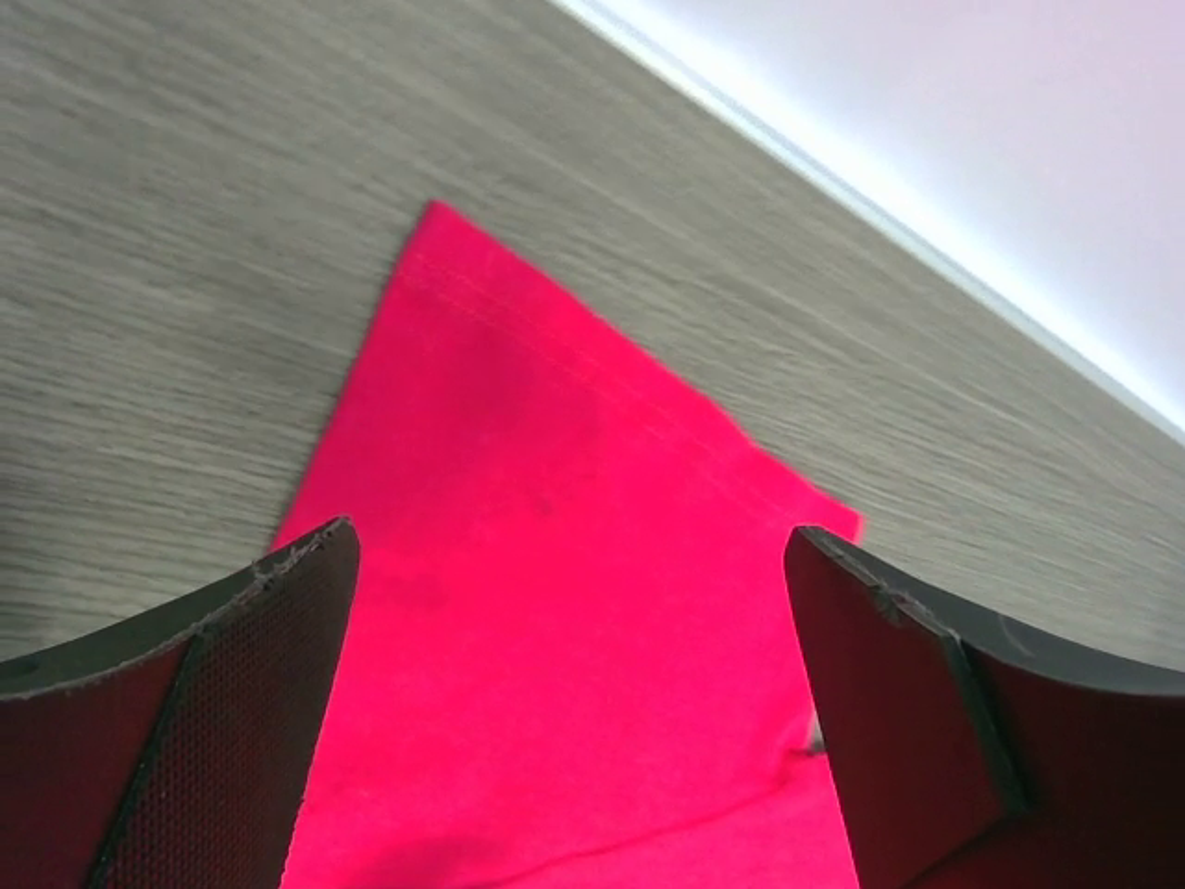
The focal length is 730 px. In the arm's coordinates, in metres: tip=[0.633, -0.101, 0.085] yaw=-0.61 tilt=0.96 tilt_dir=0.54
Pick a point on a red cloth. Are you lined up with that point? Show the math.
Red cloth: at (569, 704)
Going straight down, the gripper lands at: (471, 509)
Error right in the image ≈ 0.032 m
Error up in the image ≈ -0.062 m
Image right, in the arm's axes = (cos(yaw), sin(yaw)) = (cos(-0.61), sin(-0.61)) = (0.820, -0.573)
Image up, in the arm's axes = (-sin(yaw), cos(yaw)) = (0.573, 0.820)
Move = error right * image right + error up * image up = 0.032 * (0.820, -0.573) + (-0.062) * (0.573, 0.820) = (-0.009, -0.069) m
New position = tip + move = (0.633, -0.101) + (-0.009, -0.069) = (0.624, -0.170) m
Distance to move = sqrt((-0.009)^2 + (-0.069)^2) = 0.070 m
Lined up (within 0.02 m)? 0.070 >= 0.02, so no
